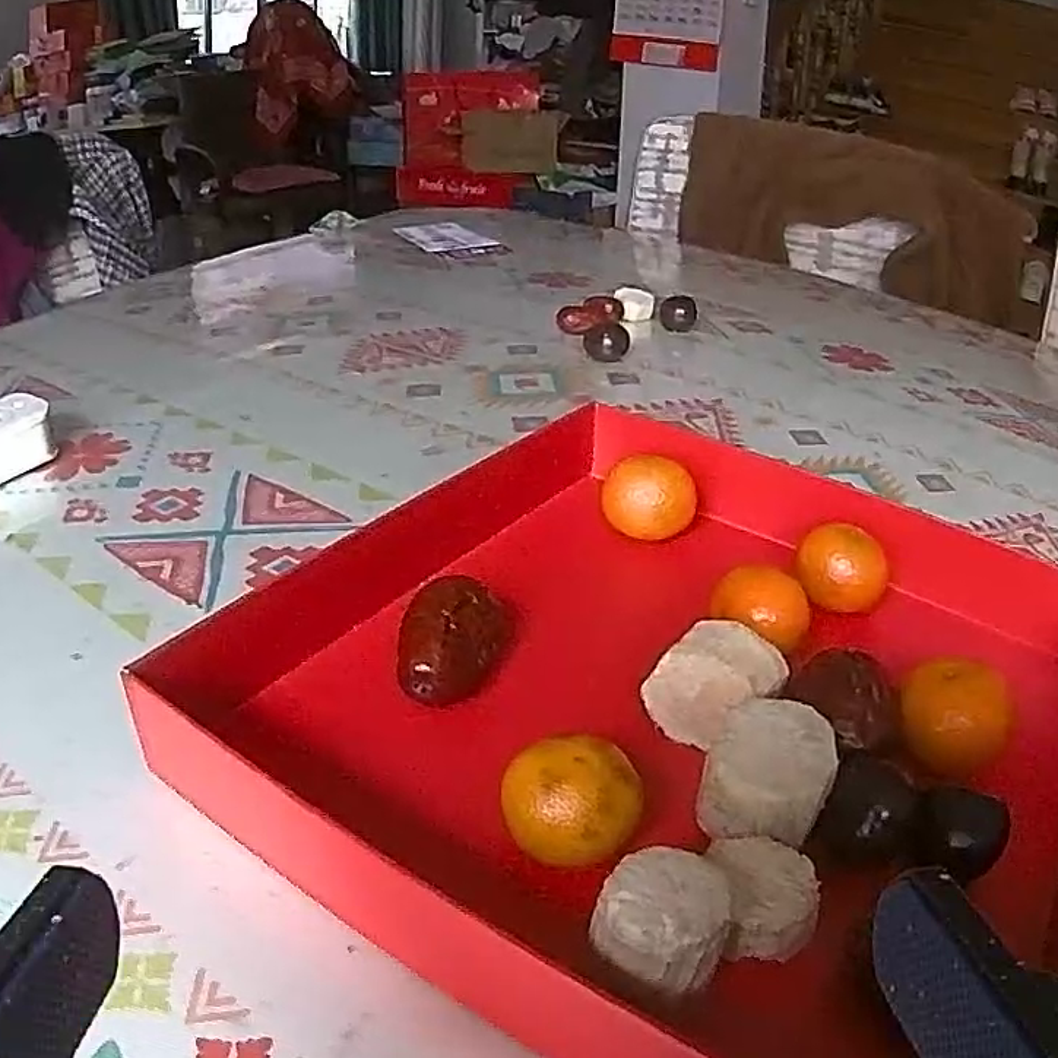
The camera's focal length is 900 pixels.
(1) What width must the gripper clear to close on the dark oval fruit at x=456, y=632? [centimetres]
Solution: 3.1 centimeters
(2) depth of the dark oval fruit at x=456, y=632
[centimetres]
Solution: 25.7 centimeters
(3) Compute the depth of the red tray in camera coordinates. [centimetres]
Solution: 25.6 centimeters
